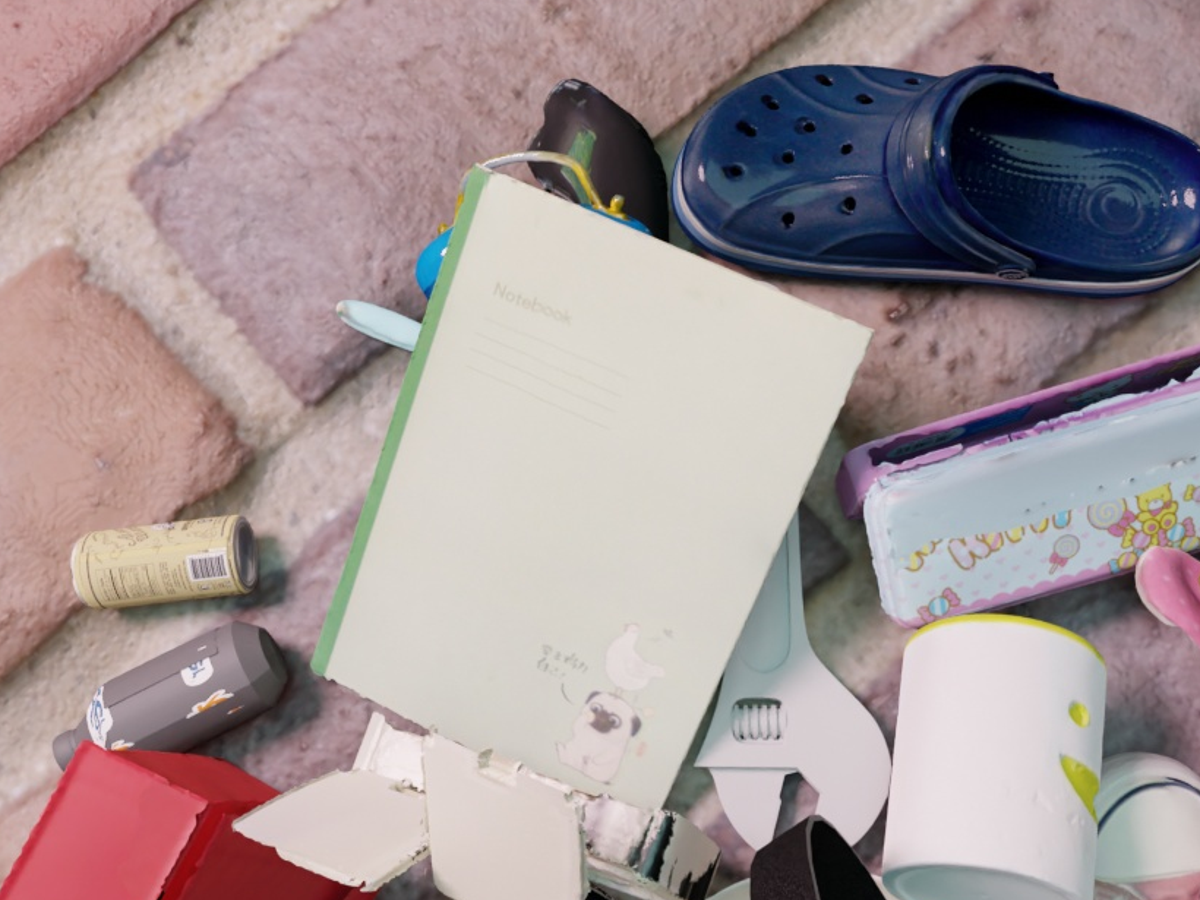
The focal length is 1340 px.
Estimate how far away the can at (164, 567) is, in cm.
64.6
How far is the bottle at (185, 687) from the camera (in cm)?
62.8
